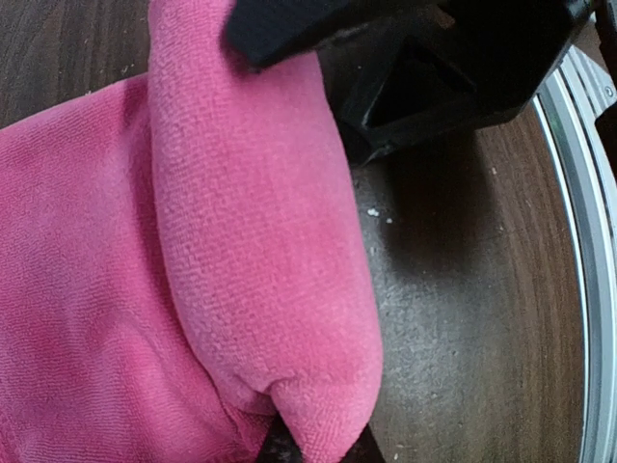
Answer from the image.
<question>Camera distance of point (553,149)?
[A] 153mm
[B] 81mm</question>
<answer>[A] 153mm</answer>
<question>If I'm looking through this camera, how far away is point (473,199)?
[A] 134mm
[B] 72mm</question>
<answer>[A] 134mm</answer>
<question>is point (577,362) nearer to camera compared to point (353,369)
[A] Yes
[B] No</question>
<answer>[B] No</answer>
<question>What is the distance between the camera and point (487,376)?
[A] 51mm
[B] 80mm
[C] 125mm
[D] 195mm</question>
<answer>[C] 125mm</answer>
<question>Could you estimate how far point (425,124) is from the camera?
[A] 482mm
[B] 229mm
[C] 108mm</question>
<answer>[C] 108mm</answer>
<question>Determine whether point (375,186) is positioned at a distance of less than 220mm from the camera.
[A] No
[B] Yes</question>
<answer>[B] Yes</answer>
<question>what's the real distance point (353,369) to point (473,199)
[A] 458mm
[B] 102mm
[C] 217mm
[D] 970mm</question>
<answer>[B] 102mm</answer>
